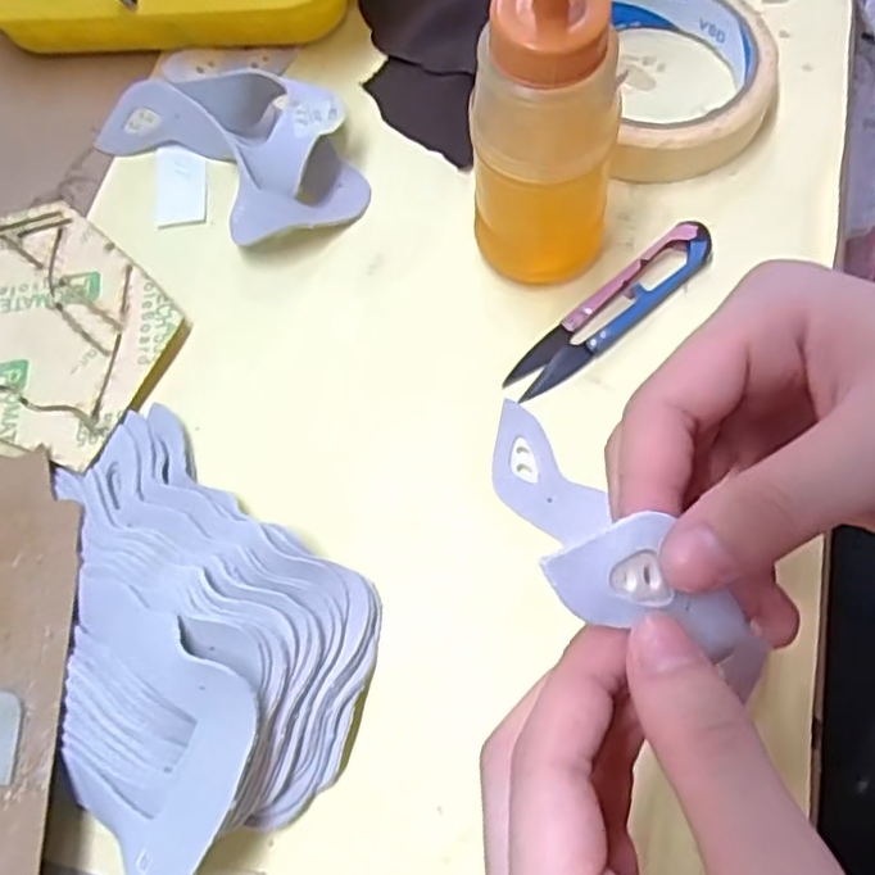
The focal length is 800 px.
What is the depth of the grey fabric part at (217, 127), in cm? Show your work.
Edge pixels: (97, 146), (344, 120)
Physical size ≈ 10.7 cm
Size in the image = √((344 − 97)² + (146 − 120)²) = 248 px
Distance from the camera = focal length × physical size / size in the image = 800 × 10.7 / 248 = 34.5 cm
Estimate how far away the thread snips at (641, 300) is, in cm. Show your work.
Edge pixels: (503, 388), (702, 223)
Physical size ≈ 10.1 cm
Size in the image = √((702 − 503)² + (388 − 223)²) = 259 px
Distance from the camera = focal length × physical size / size in the image = 800 × 10.1 / 259 = 31.2 cm
